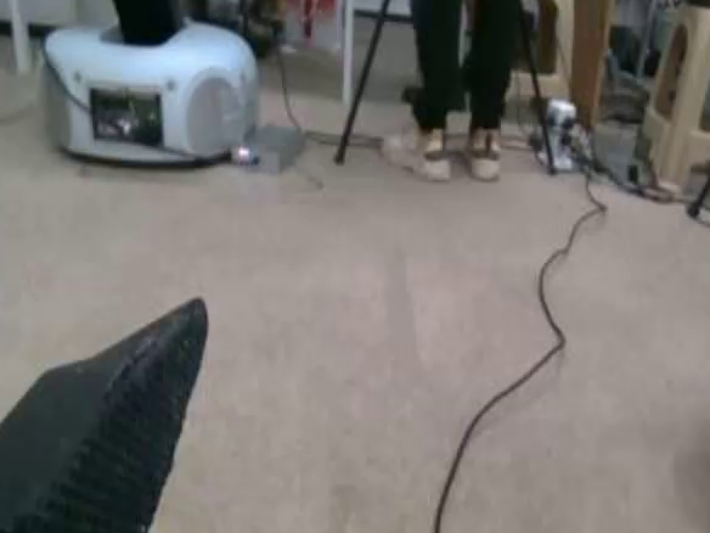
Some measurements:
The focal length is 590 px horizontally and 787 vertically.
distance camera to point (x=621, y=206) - 174 cm.
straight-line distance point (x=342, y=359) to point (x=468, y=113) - 110 cm.
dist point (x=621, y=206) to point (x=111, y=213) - 140 cm.
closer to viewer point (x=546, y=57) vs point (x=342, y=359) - Point (x=342, y=359).
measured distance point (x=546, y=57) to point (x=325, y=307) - 166 cm.
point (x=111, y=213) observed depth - 143 cm.
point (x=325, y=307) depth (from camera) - 115 cm.
